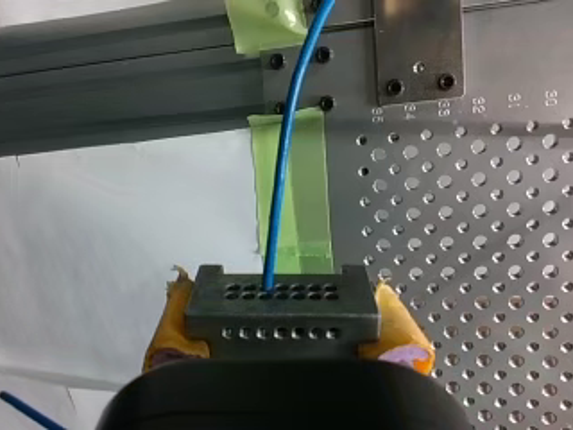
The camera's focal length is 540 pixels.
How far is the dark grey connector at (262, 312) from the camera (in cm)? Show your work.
Real size ≈ 4.1 cm
Edges: (187, 312), (376, 312)
Size in pixels = 376 - 187 = 189 px
Depth = focal length · real size / size in pixels = 540 · 4.1 / 189 = 11.7 cm
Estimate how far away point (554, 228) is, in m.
0.33
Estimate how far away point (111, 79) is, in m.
0.39
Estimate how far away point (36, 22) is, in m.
0.39
